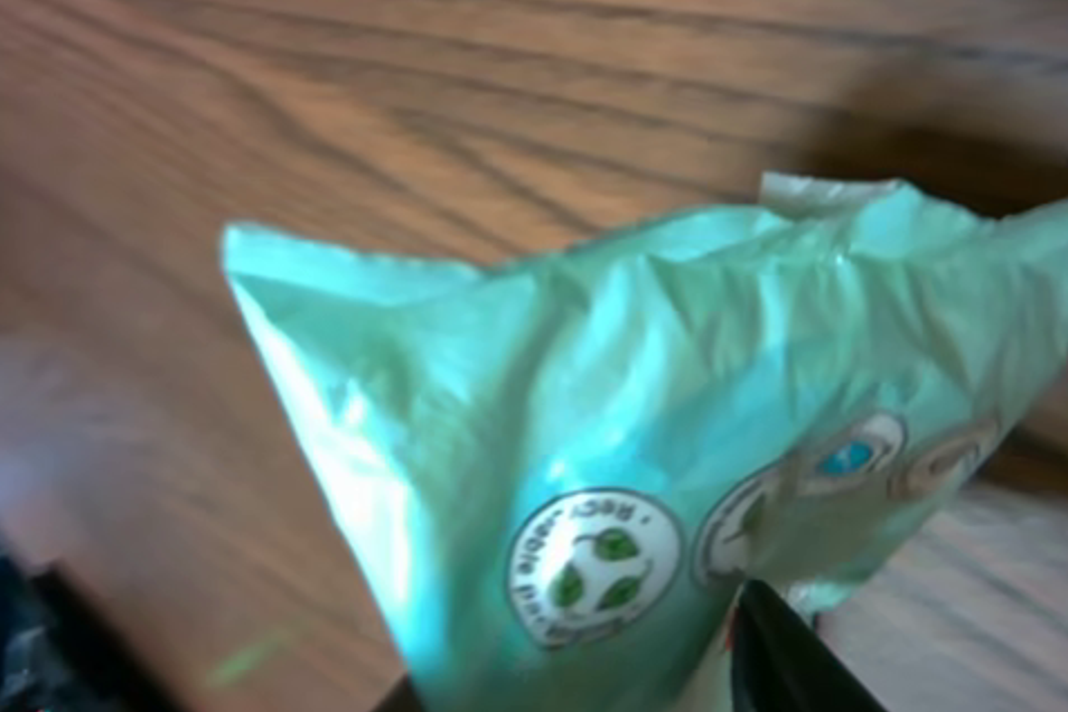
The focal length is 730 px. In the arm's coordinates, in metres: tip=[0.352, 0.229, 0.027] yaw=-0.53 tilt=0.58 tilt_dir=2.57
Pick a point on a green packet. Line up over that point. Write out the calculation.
Green packet: at (677, 408)
Where the gripper would land: (744, 494)
Gap right in the image ~ 0.014 m, ignoring height (the point only appears left of the landing spot because of the viewpoint)
Gap up in the image ~ 0.042 m
Image right, in the arm's axes = (cos(yaw), sin(yaw)) = (cos(-0.53), sin(-0.53)) = (0.863, -0.506)
Image up, in the arm's axes = (-sin(yaw), cos(yaw)) = (0.506, 0.863)
Move = gap right * image right + gap up * image up = 0.014 * (0.863, -0.506) + 0.042 * (0.506, 0.863) = (0.033, 0.029) m
New position = tip + move = (0.352, 0.229) + (0.033, 0.029) = (0.385, 0.258) m
Distance to move = sqrt(0.033**2 + 0.029**2) = 0.044 m
Lined up already (within 0.02 m)? 0.044 >= 0.02, so no
